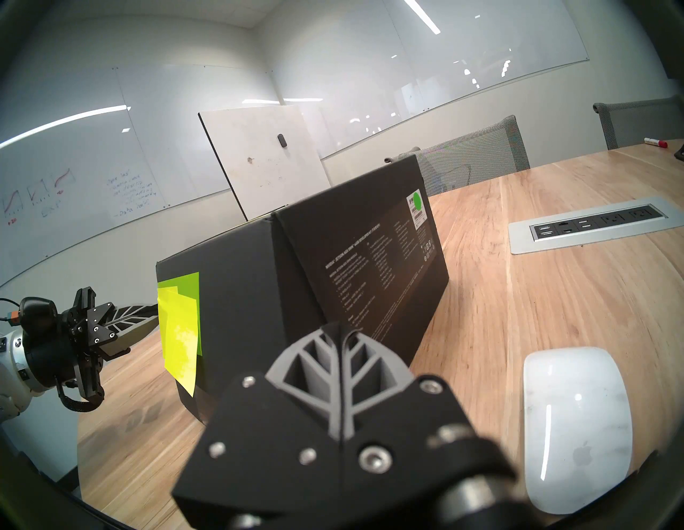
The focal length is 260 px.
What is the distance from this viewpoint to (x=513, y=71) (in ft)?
5.879

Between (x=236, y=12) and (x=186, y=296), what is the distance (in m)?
3.523

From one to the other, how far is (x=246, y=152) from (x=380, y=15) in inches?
70.40

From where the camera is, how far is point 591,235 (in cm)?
26.1

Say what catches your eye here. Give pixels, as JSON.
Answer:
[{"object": "white mouse", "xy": [577, 425]}]

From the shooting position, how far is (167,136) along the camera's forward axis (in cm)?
184.1

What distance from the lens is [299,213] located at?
135 mm

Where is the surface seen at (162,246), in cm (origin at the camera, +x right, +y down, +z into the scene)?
(-128.3, -8.5, 177.4)

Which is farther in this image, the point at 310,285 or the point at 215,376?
the point at 215,376

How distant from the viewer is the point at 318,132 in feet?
9.477

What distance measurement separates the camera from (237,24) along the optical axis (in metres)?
2.525

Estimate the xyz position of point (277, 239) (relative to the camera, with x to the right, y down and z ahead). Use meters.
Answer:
(-0.029, -0.009, 0.125)

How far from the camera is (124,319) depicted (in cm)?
25.5

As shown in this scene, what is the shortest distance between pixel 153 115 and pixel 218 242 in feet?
7.769

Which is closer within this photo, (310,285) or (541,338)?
(310,285)

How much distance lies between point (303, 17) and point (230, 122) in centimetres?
156.1

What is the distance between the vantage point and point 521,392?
0.144m

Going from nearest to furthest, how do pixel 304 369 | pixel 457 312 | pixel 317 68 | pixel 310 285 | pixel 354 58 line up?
1. pixel 304 369
2. pixel 310 285
3. pixel 457 312
4. pixel 354 58
5. pixel 317 68
